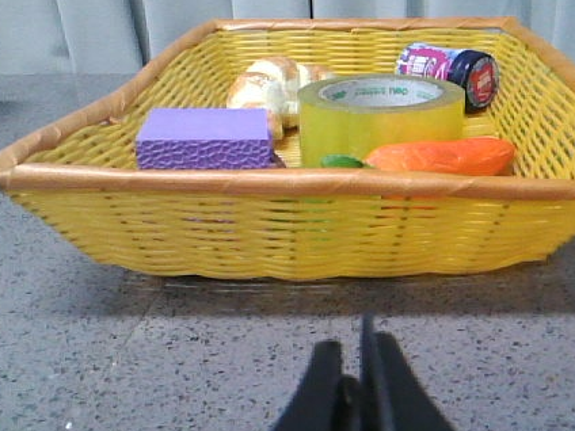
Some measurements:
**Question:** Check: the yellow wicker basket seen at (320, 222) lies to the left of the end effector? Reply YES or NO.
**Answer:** YES

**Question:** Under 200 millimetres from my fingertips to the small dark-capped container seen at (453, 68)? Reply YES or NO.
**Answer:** NO

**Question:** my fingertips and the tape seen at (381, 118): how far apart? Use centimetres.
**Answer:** My estimate: 28.9 centimetres.

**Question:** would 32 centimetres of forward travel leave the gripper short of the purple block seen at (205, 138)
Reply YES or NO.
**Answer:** NO

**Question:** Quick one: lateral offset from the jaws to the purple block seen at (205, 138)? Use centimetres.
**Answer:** It's 6.8 centimetres to the left.

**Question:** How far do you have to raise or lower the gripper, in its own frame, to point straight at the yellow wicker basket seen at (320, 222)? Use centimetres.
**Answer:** Move 3.4 centimetres down.

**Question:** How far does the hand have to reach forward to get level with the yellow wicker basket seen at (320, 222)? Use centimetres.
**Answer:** 16.1 centimetres or so.

